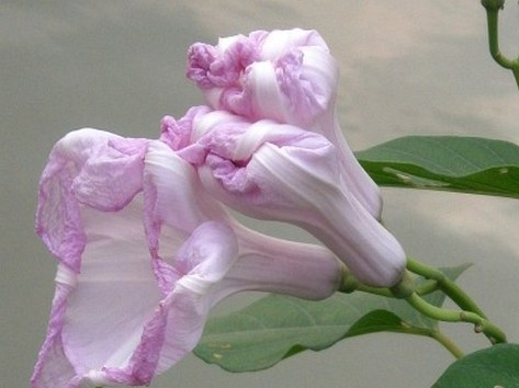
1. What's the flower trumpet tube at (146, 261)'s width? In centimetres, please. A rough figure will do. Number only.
6
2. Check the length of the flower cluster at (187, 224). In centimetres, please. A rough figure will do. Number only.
9
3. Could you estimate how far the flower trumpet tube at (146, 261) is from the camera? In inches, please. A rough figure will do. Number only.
17
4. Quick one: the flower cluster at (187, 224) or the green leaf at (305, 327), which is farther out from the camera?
green leaf
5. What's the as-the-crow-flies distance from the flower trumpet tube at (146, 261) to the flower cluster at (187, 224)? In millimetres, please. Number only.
21
